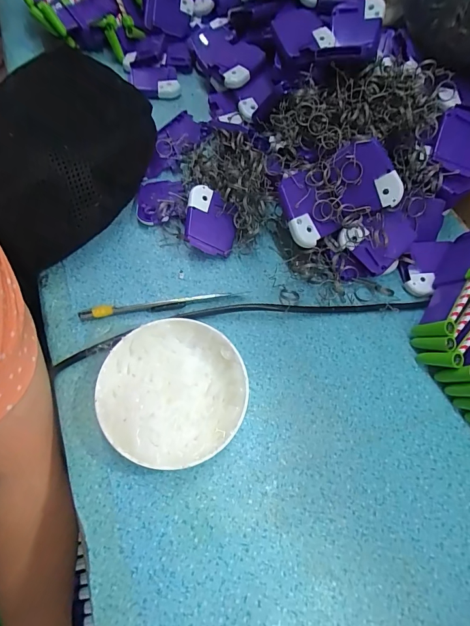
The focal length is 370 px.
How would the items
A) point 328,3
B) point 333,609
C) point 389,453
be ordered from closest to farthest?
point 333,609 < point 389,453 < point 328,3

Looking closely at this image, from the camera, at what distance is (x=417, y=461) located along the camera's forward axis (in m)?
0.28

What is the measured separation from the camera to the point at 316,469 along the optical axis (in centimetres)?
27.1

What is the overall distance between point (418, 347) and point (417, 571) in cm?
16.1

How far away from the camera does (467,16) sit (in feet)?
1.06

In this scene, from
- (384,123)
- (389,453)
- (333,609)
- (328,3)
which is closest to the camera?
(333,609)

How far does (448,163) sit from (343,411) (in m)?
0.24

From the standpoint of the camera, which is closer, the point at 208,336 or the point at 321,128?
the point at 208,336

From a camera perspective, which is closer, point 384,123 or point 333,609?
point 333,609

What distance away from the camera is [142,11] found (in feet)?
1.72

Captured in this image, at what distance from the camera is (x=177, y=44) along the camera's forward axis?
1.674 ft

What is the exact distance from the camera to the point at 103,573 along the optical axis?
23.7cm

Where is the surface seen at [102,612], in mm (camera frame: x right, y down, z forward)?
(-82, 186, 229)

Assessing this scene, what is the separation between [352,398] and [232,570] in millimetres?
149

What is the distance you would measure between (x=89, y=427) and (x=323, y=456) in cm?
17.6

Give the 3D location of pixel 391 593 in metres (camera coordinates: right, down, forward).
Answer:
(0.101, 0.181, 0.238)

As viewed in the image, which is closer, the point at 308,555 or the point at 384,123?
the point at 308,555

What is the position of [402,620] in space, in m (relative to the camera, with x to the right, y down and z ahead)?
(0.105, 0.194, 0.232)

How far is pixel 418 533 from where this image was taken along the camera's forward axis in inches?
10.02

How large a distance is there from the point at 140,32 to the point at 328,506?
2.009 feet

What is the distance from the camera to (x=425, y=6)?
1.090 ft

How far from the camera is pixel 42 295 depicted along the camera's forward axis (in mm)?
328

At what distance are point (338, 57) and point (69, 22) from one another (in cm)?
37.1
